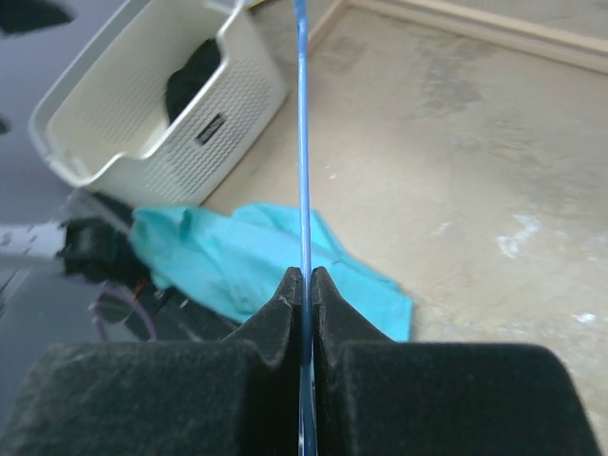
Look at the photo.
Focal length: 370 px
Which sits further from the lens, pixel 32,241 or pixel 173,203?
pixel 173,203

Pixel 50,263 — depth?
20.9 inches

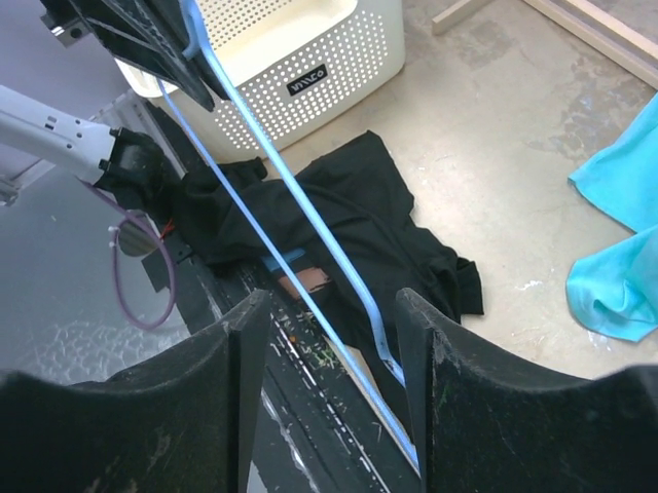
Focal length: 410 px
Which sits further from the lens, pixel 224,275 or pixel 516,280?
pixel 224,275

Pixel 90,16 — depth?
8.2 inches

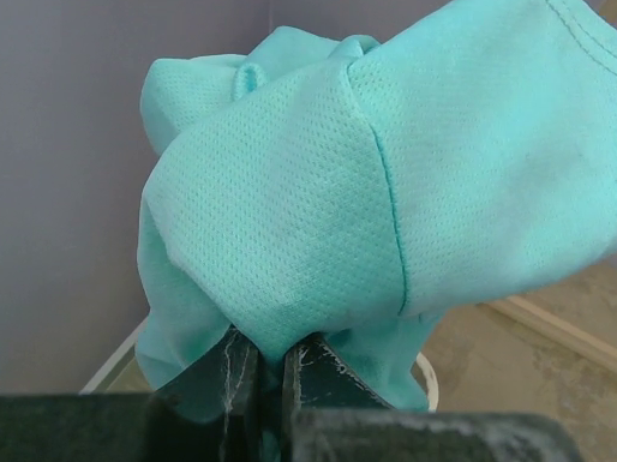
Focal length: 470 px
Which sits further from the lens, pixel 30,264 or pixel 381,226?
pixel 30,264

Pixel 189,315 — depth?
4.9 inches

